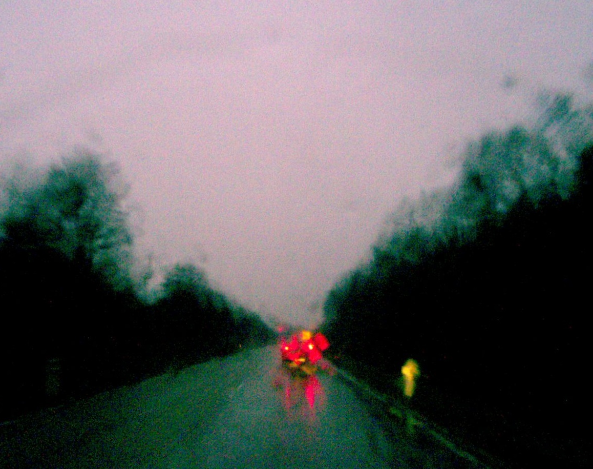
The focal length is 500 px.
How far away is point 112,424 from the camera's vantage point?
826 cm

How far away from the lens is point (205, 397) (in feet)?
40.2

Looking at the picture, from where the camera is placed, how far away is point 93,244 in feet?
114

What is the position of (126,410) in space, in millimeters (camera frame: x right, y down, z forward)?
(-3650, 3718, 10082)

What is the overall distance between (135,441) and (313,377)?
15806 mm

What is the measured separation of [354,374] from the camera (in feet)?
62.9

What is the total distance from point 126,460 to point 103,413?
172 inches

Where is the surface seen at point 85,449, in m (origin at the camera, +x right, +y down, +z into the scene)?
(-2.92, 2.91, 6.38)

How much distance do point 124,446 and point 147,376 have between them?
12744mm

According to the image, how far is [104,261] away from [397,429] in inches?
946

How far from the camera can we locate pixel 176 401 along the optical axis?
11.6 metres

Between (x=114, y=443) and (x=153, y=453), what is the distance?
0.82 metres

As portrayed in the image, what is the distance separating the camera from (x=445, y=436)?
7.18m

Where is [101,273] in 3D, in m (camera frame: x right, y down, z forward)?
(-10.75, 2.16, 27.20)

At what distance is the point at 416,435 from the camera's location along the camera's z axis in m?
12.1

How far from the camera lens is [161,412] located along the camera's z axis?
978cm

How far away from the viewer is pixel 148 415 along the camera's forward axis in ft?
31.3

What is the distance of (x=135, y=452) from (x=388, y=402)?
6.45 m
